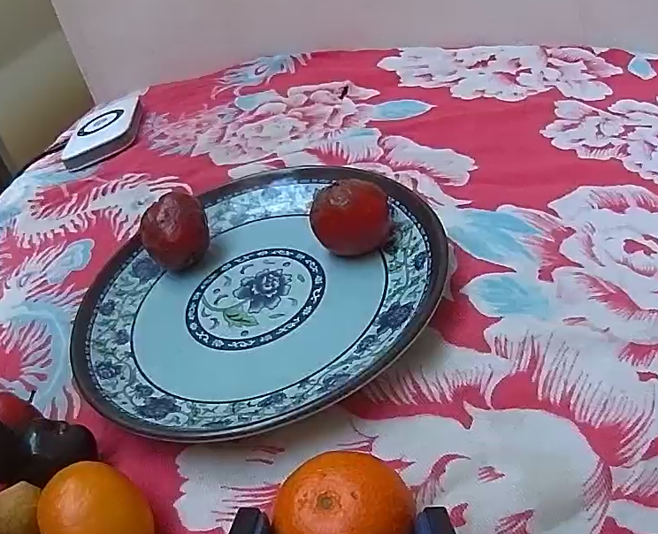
The point at <430, 494> is at a depth of 13.3 centimeters.
The camera is separated from the point at <379, 474> by 11.5 centimeters.
In the depth comparison of the point at <357, 195> and the point at <385, 40>, the closer one is the point at <357, 195>.
